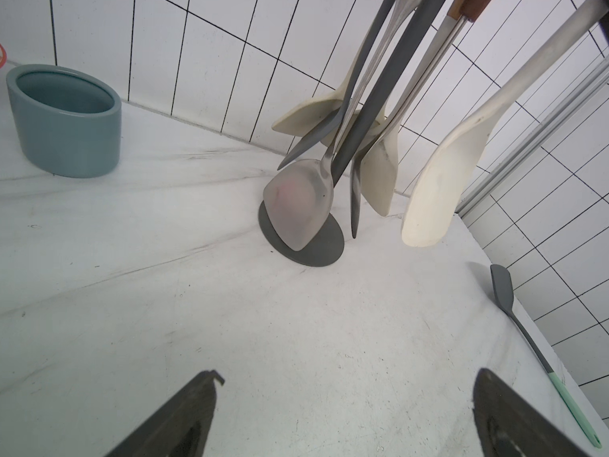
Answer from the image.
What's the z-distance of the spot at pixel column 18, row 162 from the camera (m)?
Roughly 0.286 m.
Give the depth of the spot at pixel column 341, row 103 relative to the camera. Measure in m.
Roughly 0.282 m.
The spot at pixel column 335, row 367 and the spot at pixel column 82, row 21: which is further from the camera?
The spot at pixel column 82, row 21.
